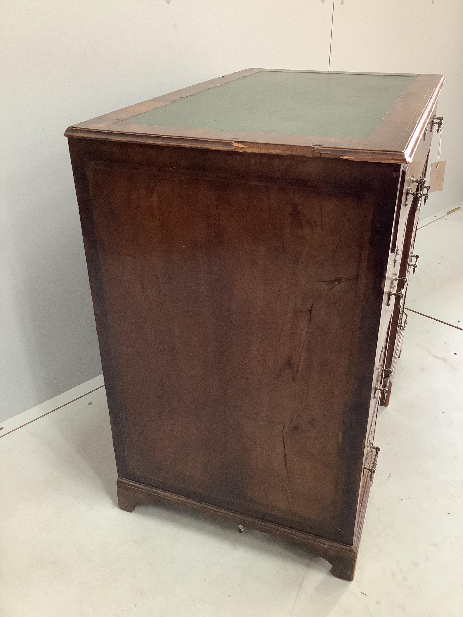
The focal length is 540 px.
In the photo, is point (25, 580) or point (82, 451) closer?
point (25, 580)

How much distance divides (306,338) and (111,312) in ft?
1.35

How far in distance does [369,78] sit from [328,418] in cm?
96

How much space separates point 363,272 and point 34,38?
1.03 metres

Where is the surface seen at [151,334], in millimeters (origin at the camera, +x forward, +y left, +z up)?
(1101, 163, -53)

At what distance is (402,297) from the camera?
152 centimetres

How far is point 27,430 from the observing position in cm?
161

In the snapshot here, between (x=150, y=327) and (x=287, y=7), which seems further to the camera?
(x=287, y=7)

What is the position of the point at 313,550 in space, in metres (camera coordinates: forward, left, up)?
(1.18, -0.18, -0.54)

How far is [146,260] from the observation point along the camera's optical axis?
1.02m

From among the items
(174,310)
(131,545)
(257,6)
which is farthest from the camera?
(257,6)

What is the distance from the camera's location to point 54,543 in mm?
1262

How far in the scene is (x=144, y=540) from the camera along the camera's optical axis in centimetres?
128

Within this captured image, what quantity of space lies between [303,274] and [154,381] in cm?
44

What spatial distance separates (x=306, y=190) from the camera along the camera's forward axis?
0.84m

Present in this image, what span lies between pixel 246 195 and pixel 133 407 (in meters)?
0.59

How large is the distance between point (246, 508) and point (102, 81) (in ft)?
3.93

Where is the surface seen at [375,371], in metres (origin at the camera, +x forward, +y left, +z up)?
(1.00, -0.27, -0.12)

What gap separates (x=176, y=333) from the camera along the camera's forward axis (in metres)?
1.08

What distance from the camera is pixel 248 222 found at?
90cm

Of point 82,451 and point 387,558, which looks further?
point 82,451

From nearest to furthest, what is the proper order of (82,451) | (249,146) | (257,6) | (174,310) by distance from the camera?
(249,146)
(174,310)
(82,451)
(257,6)

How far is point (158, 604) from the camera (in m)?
1.13
